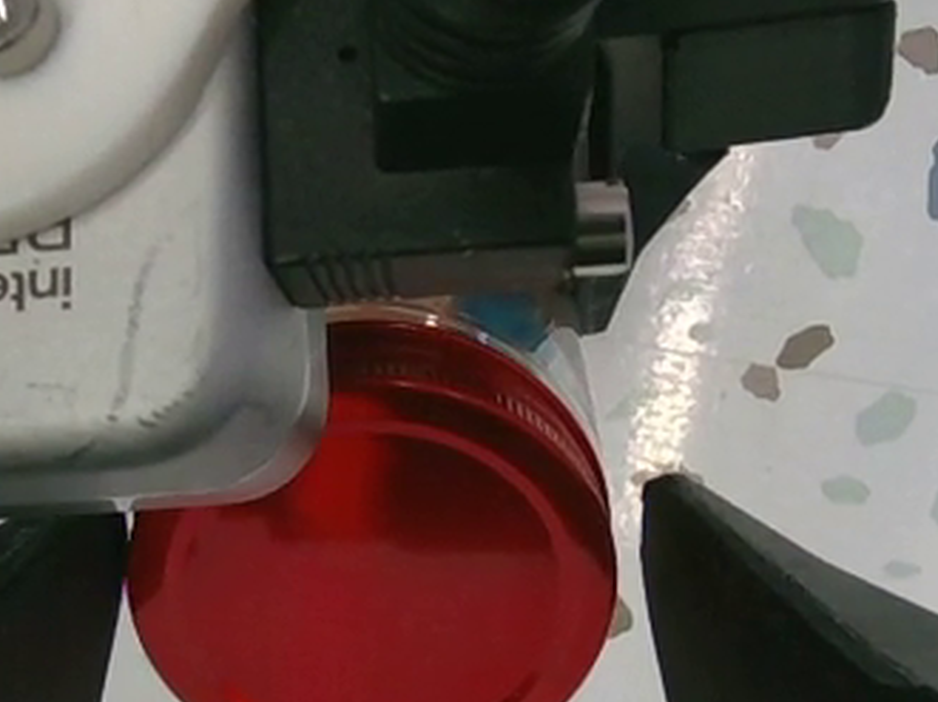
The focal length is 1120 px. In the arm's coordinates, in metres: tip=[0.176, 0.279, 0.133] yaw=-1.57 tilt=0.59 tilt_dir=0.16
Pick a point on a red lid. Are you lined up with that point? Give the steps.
Red lid: at (387, 618)
Spot straight below the gripper: (378, 498)
Offset right in the picture ≈ 0.002 m
Offset up in the picture ≈ -0.013 m
Picture right, in the arm's axes = (cos(yaw), sin(yaw)) = (cos(-1.57), sin(-1.57)) = (0.001, -1.000)
Picture up, in the arm's axes = (-sin(yaw), cos(yaw)) = (1.000, 0.001)
Move = offset right × picture right + offset up × picture up = 0.002 × (0.001, -1.000) + (-0.013) × (1.000, 0.001) = (-0.013, -0.002) m
New position = tip + move = (0.176, 0.279) + (-0.013, -0.002) = (0.163, 0.277) m
Length of the move = √((-0.013)² + (-0.002)²) = 0.013 m
Lined up (within 0.02 m)? 0.013 < 0.02, so yes
